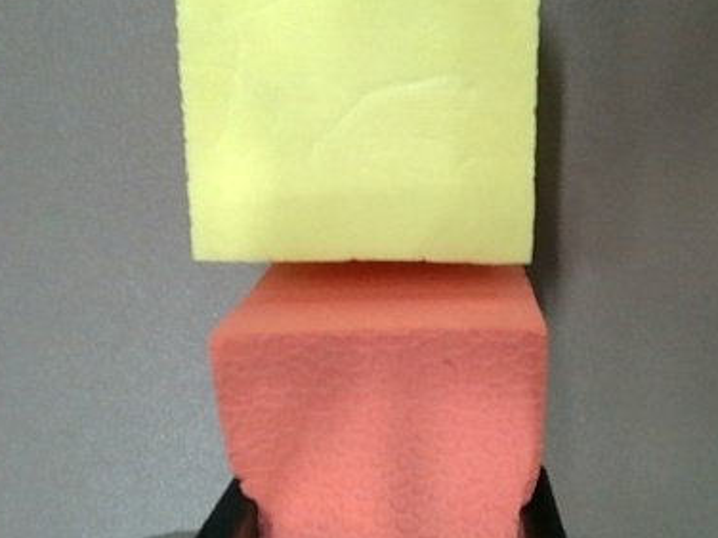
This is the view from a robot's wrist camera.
**Question:** which one is more distant the spot at pixel (430, 94) or the spot at pixel (161, 241)
**Answer:** spot at pixel (161, 241)

**Question:** What's the distance from my viewpoint to the red-orange block near (379, 411), in cm?
**Answer:** 13.1

**Question:** Checking: how far is the spot at pixel (214, 86) from my camera right now, in cm?
**Answer:** 13.0

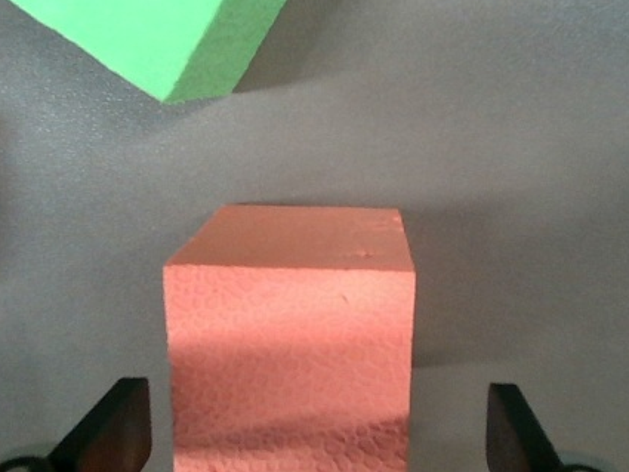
**Question:** which one is more distant the spot at pixel (446, 200) or the salmon-orange block near (292, 345)
**Answer:** spot at pixel (446, 200)

**Question:** What's the distance from my viewpoint to the spot at pixel (557, 469), in cm?
**Answer:** 11.0

**Question:** Checking: how far is the spot at pixel (527, 80) from my camera right now, in cm?
**Answer:** 17.5

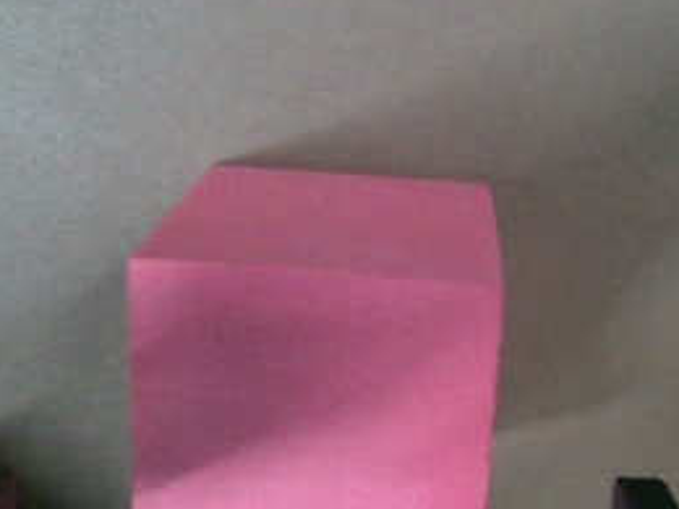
**Question:** which one is more distant the spot at pixel (278, 304) or the spot at pixel (103, 105)
**Answer:** spot at pixel (103, 105)

**Question:** What's the distance from my viewpoint to the spot at pixel (353, 6), in cm?
**Answer:** 20.2

**Question:** Checking: how far is the red block near (312, 390) from my camera right now, in cm?
**Answer:** 16.6

